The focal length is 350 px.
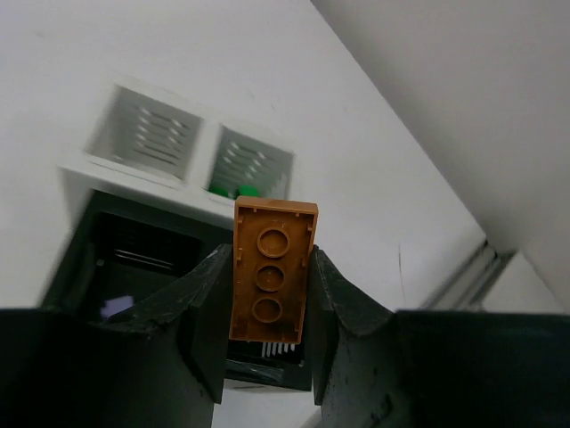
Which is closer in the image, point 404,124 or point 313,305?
point 313,305

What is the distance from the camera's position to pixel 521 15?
0.531 meters

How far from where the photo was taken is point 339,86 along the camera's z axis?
642 millimetres

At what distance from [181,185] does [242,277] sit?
0.145m

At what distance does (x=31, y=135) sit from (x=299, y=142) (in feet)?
1.108

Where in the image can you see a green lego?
[242,190]

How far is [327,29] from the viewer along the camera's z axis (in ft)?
2.332

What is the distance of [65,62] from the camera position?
42.2 centimetres

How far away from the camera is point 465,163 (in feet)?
2.239

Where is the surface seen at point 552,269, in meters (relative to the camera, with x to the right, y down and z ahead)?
(0.494, 0.096, 0.638)

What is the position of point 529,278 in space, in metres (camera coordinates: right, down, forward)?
(0.447, 0.112, 0.633)

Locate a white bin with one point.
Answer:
[254, 165]

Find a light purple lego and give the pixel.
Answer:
(116, 308)

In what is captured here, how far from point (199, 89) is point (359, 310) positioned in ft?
1.577

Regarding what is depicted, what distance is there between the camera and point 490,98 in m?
0.607

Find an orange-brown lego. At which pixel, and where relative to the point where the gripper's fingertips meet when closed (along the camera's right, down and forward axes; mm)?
(272, 241), offset (1, -6, 0)

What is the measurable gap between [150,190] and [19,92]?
0.844ft

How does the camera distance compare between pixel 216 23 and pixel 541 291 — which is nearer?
pixel 216 23

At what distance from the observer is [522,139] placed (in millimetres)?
594

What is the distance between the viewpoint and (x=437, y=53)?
0.643 meters

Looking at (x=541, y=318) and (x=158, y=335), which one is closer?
(x=541, y=318)
